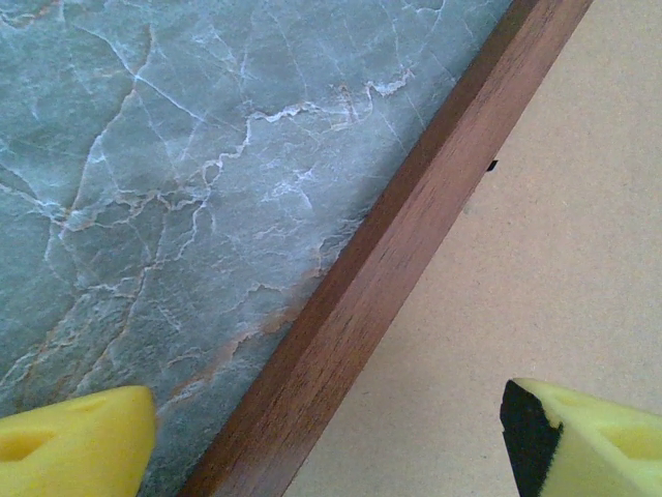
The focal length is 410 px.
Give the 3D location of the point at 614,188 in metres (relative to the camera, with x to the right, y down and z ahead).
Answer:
(0.107, -0.022, 0.148)

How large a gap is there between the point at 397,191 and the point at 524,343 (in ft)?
0.25

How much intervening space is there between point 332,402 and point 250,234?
4.4cm

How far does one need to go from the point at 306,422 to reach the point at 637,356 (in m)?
0.15

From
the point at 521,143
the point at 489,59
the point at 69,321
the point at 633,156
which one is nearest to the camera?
the point at 69,321

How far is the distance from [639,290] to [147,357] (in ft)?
0.58

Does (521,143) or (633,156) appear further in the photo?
(633,156)

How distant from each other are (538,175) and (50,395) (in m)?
0.15

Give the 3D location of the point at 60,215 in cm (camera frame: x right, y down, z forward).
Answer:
(-5.5, -0.7, 8.4)

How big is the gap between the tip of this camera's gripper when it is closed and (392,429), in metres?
0.04

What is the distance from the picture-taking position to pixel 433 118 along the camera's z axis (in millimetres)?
116

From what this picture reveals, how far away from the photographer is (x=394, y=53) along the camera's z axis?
112mm

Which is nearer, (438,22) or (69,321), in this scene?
(69,321)

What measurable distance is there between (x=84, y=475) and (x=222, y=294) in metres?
0.04

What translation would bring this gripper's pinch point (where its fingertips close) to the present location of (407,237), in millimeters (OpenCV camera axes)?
(18, -38, 3)

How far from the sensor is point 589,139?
142 mm

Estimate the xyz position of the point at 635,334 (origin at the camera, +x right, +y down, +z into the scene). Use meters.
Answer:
(0.122, 0.034, 0.159)

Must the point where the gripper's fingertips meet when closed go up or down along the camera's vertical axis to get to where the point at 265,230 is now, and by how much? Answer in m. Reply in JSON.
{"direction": "up", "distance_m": 0.039}

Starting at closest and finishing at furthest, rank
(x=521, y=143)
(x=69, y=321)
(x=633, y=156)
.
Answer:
1. (x=69, y=321)
2. (x=521, y=143)
3. (x=633, y=156)

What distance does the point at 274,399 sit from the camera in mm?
88

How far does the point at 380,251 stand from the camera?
9.4 centimetres

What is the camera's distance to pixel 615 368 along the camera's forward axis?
156 millimetres

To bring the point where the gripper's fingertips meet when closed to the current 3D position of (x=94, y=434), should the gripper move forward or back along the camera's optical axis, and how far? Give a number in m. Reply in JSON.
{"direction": "back", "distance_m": 0.023}

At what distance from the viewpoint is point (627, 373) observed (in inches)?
6.23

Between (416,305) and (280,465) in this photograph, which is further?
(416,305)

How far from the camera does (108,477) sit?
7.4cm

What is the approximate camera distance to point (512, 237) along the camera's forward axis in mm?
131
